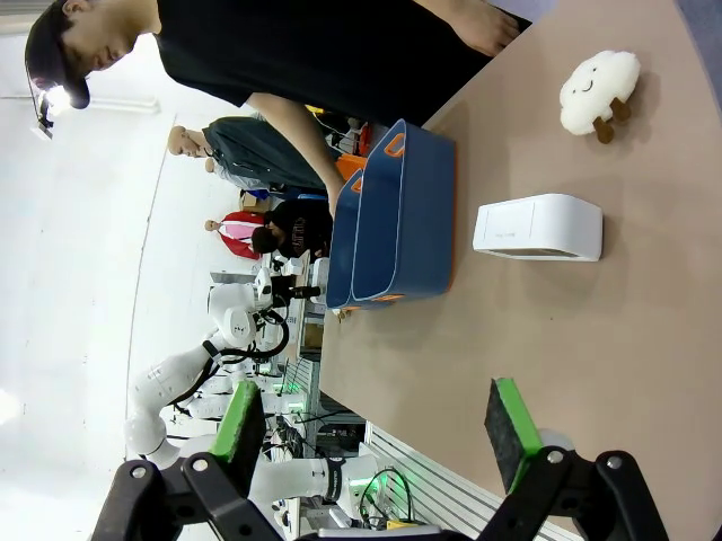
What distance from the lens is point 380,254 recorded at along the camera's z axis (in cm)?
76.9

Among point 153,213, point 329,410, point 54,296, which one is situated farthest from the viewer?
point 153,213

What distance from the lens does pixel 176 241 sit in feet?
17.051

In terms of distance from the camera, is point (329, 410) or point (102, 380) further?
point (102, 380)

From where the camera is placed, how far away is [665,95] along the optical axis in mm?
261

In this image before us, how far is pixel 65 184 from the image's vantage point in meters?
4.194

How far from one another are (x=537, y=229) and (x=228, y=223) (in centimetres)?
611.2

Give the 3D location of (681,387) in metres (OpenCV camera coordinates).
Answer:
(0.242, 0.082, 0.233)

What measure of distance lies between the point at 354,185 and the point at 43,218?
202.40 inches

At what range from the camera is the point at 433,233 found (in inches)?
23.40

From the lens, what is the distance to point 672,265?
0.844 ft

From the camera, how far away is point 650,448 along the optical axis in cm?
24.7

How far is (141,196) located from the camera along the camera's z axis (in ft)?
15.542

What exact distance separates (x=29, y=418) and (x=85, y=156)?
348.6 centimetres

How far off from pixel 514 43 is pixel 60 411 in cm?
563.1

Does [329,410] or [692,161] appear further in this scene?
[329,410]

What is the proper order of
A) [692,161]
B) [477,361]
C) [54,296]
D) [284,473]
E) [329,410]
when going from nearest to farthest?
[692,161] → [477,361] → [284,473] → [329,410] → [54,296]

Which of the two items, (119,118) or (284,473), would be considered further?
(119,118)

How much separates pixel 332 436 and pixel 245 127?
210.5 cm

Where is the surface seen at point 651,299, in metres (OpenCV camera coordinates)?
(0.237, 0.017, 0.275)

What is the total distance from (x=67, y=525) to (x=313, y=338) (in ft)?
14.229

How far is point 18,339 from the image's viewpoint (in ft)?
12.284

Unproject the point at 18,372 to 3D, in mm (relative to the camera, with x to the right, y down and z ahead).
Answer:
(-4287, 1172, 3688)
